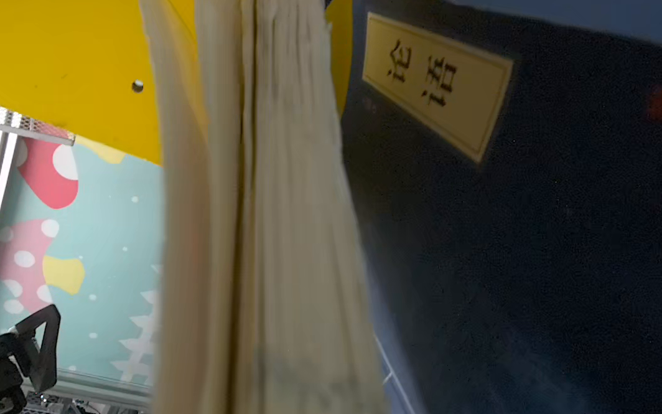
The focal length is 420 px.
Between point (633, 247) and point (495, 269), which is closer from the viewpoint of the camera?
point (633, 247)

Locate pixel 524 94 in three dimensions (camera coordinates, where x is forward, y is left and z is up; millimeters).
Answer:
(130, -52, 30)

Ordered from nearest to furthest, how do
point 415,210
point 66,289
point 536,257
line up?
1. point 536,257
2. point 415,210
3. point 66,289

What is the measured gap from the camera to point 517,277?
12.9 centimetres

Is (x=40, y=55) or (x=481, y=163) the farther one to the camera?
(x=40, y=55)

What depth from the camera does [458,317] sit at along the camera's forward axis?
14.6 cm

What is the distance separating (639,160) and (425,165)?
0.231ft

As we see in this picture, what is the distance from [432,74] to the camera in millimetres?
164

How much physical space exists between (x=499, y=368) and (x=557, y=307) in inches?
0.94

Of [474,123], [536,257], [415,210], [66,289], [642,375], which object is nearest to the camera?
[642,375]

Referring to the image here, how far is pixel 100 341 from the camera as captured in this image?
72.8 cm

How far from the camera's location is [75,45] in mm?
178

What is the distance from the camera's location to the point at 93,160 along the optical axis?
56.3cm

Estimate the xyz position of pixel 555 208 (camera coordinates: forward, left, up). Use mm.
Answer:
(121, -55, 0)

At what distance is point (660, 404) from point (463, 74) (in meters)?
0.095

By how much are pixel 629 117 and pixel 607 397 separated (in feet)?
0.186

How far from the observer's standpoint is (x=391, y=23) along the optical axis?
18.6 centimetres

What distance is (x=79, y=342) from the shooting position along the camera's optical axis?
2.341ft

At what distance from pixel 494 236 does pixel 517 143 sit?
0.085ft

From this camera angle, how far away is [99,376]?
769 millimetres

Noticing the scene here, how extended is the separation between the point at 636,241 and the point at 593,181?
15 millimetres

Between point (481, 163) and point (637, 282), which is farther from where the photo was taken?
point (481, 163)

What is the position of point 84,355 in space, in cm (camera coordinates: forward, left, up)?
(73.4, 47.2, -26.9)
